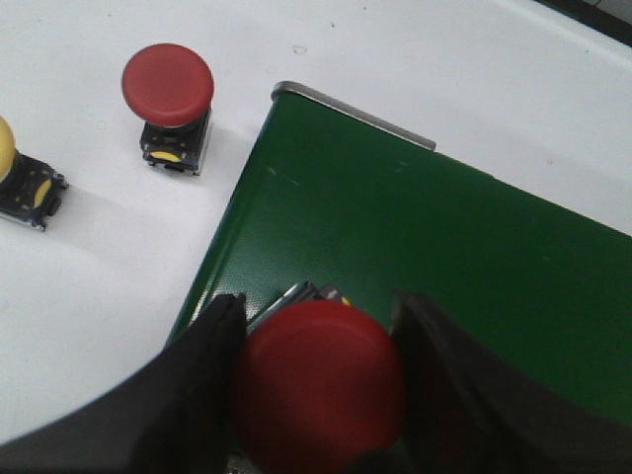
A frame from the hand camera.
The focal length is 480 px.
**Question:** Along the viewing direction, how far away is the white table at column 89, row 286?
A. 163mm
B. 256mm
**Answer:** B. 256mm

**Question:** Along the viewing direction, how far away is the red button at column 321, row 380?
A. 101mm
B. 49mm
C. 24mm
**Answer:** A. 101mm

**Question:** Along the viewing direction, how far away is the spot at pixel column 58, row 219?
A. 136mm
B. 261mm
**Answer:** B. 261mm

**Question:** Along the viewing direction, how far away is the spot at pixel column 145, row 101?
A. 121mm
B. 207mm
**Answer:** B. 207mm

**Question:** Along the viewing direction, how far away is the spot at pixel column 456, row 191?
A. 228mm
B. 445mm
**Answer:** A. 228mm

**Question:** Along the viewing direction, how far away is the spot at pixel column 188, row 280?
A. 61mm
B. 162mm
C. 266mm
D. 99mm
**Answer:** C. 266mm

